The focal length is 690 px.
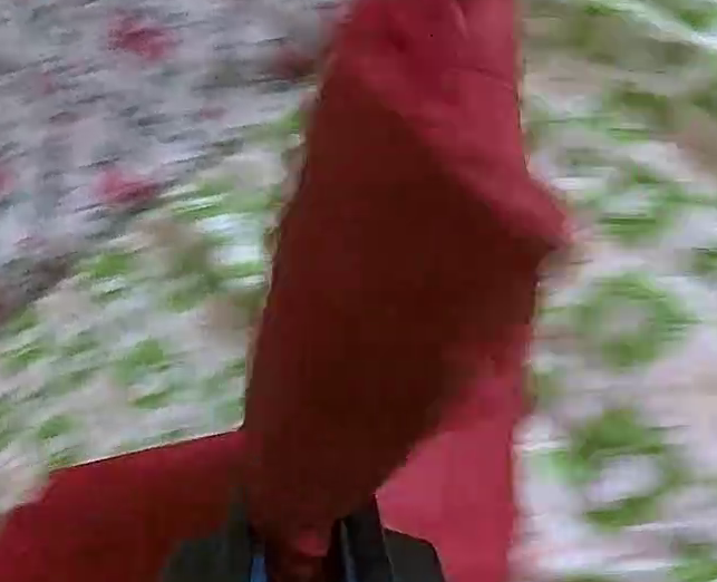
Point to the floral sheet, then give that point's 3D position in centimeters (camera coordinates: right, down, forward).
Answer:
(15,9), at (-22.1, -18.7, 38.1)

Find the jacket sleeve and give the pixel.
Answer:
(393,265)

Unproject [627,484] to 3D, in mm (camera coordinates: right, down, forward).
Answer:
(76, 53, 176)

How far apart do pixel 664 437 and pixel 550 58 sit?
0.20 meters

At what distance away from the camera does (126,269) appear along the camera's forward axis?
0.39 meters

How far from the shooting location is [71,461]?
33.4 centimetres

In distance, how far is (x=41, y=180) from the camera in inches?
16.32

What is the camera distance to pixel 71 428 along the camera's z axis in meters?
0.35

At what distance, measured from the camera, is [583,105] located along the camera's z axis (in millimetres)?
284

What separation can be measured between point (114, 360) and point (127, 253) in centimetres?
7.4

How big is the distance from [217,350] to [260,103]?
182 millimetres

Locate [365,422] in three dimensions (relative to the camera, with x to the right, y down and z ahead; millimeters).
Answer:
(1, 15, 79)

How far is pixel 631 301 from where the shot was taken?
0.702 ft

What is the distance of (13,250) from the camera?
414 millimetres

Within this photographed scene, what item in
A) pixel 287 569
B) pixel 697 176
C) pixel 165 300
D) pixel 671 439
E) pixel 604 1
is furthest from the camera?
pixel 165 300

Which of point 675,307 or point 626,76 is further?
point 626,76

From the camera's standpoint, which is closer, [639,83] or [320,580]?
[320,580]

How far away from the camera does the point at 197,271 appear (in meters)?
0.36

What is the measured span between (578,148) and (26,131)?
0.34 m
